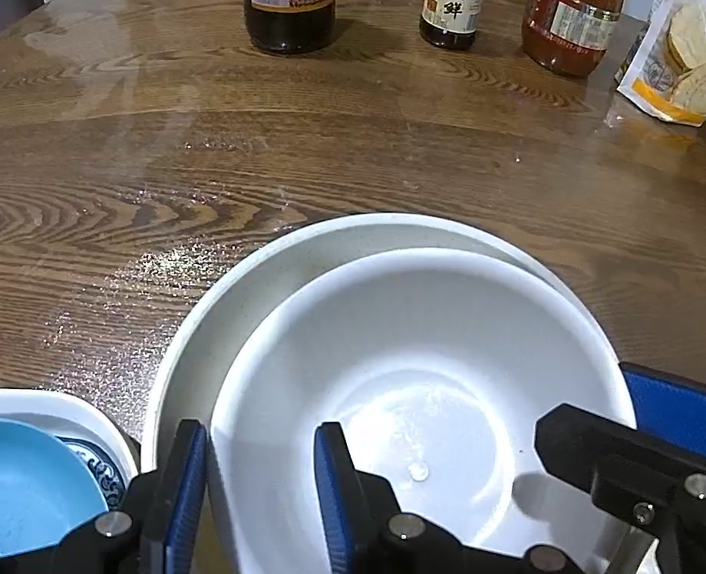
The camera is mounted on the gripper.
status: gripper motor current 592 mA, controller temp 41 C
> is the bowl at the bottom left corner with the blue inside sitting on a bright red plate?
No, the dish under it is white with a dark blue pattern.
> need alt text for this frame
Wrist view of a robot gripper over stacked white bowls on a brown wooden table.
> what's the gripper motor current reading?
The gripper motor current is 592 mA.
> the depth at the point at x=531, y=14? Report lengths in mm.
~309 millimetres.
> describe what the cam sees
Black gripper fingers reach over nested white bowls on a wood-grain table, with a light blue bowl to the left and bottles, a jar and a food bag at the back.
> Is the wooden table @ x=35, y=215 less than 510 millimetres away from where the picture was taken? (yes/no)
Yes.
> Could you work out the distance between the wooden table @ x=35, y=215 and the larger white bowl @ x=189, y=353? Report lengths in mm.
~164 millimetres.
